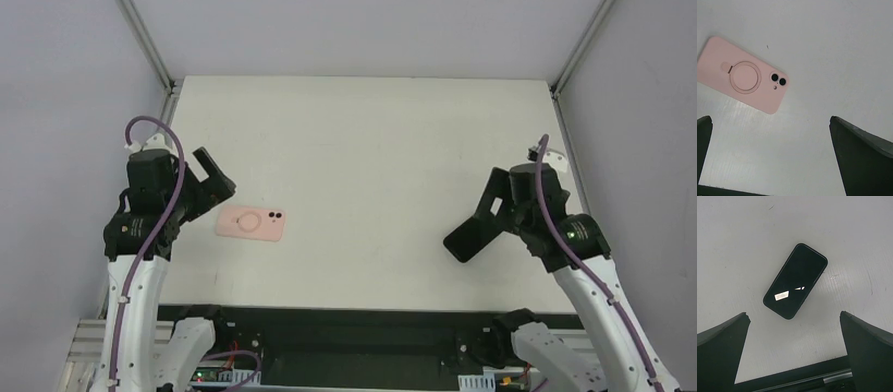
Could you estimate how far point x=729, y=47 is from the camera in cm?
32.4 cm or so.
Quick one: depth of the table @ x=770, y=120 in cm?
I'd estimate 37.7 cm.
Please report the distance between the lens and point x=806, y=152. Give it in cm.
42.4 cm.
